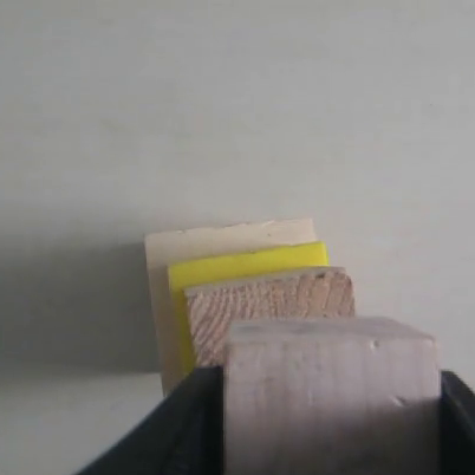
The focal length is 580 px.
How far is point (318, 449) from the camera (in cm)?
9.4
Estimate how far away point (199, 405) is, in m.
0.10
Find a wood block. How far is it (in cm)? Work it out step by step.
Location: (332, 398)
Endpoints: (224, 441), (437, 443)
Span in the image = sqrt((437 - 224)^2 + (443 - 441)^2) = 213 px
Actual span ≈ 3.7 cm
Distance from the camera = focal length * actual span / span in the image = 580 * 3.7 / 213 = 10.1 cm
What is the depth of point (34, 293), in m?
0.33
